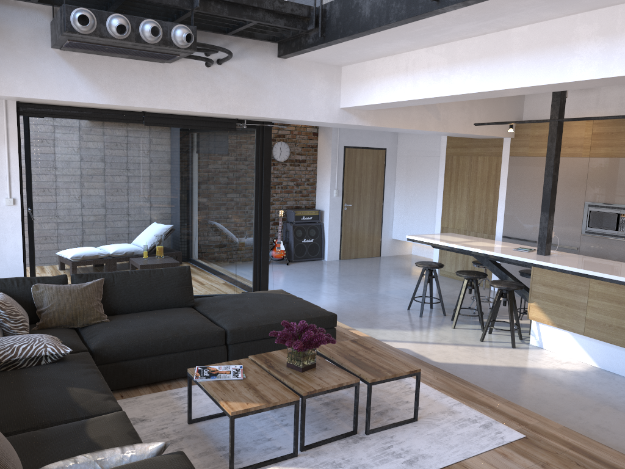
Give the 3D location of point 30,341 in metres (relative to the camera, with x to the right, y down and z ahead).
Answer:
(-1.66, 0.58, 3.20)

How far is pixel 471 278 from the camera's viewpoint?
6.02 m

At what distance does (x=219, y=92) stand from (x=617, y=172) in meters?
4.76

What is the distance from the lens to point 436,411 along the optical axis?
11.7 ft

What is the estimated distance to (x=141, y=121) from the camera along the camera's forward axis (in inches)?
212

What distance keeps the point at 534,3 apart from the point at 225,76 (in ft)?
9.59

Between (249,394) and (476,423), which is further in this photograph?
(476,423)

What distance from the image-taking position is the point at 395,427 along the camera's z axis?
3.34 meters

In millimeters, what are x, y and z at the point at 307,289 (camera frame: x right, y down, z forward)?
(-75, 668, 7803)

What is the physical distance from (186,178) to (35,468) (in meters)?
4.25

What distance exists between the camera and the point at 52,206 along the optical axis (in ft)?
18.9

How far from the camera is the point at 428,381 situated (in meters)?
4.10

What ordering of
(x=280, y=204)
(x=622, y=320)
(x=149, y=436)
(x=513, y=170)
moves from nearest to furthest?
1. (x=149, y=436)
2. (x=622, y=320)
3. (x=513, y=170)
4. (x=280, y=204)

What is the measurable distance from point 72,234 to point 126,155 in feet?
3.40

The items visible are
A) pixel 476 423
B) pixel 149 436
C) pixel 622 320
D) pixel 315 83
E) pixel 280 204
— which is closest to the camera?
pixel 149 436

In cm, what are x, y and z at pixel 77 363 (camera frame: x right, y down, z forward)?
(-140, 72, 323)

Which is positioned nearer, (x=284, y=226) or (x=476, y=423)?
(x=476, y=423)

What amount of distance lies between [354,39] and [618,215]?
4.05m

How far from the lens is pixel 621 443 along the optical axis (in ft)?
12.0

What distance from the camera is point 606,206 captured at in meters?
6.61

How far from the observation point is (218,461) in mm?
2902

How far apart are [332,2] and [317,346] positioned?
306cm
